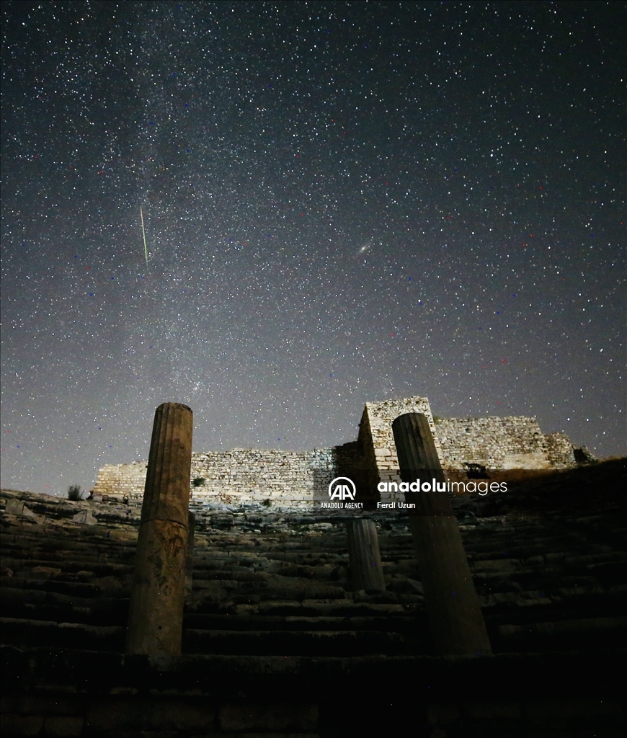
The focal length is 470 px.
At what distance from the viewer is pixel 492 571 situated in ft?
21.6

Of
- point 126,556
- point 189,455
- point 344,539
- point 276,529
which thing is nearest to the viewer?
point 189,455

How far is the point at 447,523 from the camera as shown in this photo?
206 inches

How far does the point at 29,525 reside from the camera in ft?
27.6

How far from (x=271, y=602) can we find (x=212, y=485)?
15852 mm

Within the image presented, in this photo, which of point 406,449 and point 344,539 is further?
point 344,539

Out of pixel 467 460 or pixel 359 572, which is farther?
pixel 467 460

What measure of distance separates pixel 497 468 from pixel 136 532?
16.9 meters

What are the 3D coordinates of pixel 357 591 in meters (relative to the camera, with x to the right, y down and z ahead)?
(0.56, 2.80, 5.97)

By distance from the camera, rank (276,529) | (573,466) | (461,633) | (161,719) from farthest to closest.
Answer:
(573,466), (276,529), (461,633), (161,719)

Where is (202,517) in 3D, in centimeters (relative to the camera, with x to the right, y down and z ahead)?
(-284, 382, 1216)

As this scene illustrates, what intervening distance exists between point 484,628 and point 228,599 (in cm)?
277

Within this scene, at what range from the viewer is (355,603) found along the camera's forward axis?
5.26m

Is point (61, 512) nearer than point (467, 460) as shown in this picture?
Yes

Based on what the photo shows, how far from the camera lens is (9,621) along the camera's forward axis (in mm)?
4316

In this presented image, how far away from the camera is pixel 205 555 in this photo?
788 centimetres

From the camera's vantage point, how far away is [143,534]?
4.99 m

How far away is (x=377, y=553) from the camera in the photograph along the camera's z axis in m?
6.55

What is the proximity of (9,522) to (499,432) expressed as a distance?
20.1m

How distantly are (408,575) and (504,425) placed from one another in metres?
17.6

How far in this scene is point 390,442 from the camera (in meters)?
19.5

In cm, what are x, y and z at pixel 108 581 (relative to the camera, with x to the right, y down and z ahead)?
(-251, 260, 581)

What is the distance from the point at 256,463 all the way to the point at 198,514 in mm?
8734
